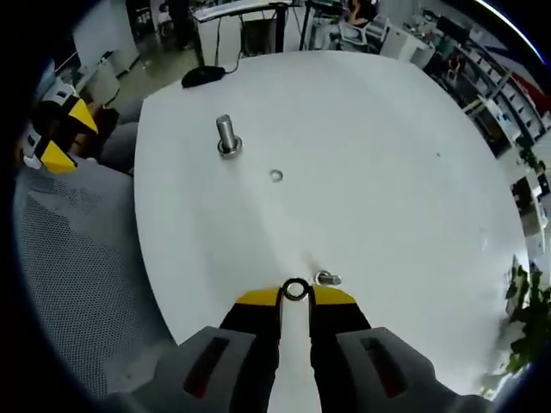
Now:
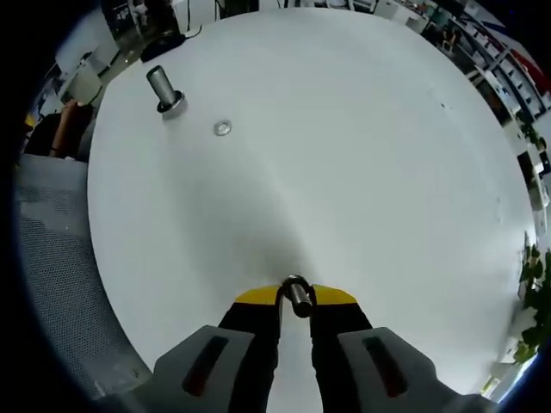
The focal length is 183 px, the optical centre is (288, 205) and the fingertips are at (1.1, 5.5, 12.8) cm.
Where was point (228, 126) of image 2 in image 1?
[280, 175]
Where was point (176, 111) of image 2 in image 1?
[234, 154]
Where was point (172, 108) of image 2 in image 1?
[232, 152]
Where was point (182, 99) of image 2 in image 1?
[239, 144]
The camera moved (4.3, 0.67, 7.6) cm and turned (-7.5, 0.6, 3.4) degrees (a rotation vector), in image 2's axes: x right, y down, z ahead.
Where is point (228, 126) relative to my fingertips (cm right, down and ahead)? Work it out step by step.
In image 1: (280, 175)
Lens distortion: too large to triangulate
Depth ~ 16.3 cm
Right of the camera ~ -6.0 cm
Down from the camera ~ -7.9 cm
Offset = (right, down, depth) - fingertips = (-6.0, -7.9, 16.3) - (1.1, 5.5, 12.8) = (-7.1, -13.4, 3.5) cm
Would the fingertips close on that exact spot? no
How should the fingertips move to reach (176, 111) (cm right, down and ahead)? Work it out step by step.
In image 1: (234, 154)
Lens distortion: too large to triangulate
Depth ~ 15.7 cm
Right of the camera ~ -12.7 cm
Down from the camera ~ -10.7 cm
Offset = (right, down, depth) - fingertips = (-12.7, -10.7, 15.7) - (1.1, 5.5, 12.8) = (-13.8, -16.2, 2.9) cm
Would the fingertips close on that exact spot? no
